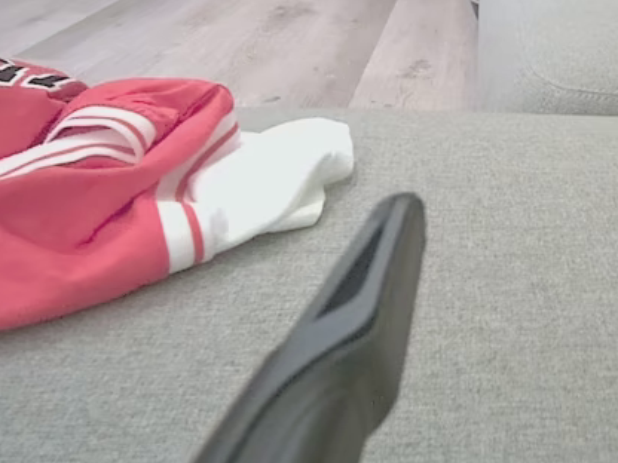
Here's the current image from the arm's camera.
Is point (167, 437) nearer to the point the photo was taken from than point (572, 73)? Return a boolean.
=> True
Distance from camera to point (101, 399): does it exceed 10 centimetres? Return a boolean.
=> True
Depth of point (94, 30) from the viewer?
=> 195.8 centimetres.
Point (101, 399) from point (447, 40), distance?
=> 172.0 centimetres.
90 centimetres — is point (447, 40) closer than that to the camera? Return a boolean.
=> False
depth check: point (204, 5) vs point (308, 459), which is farther
=> Point (204, 5).
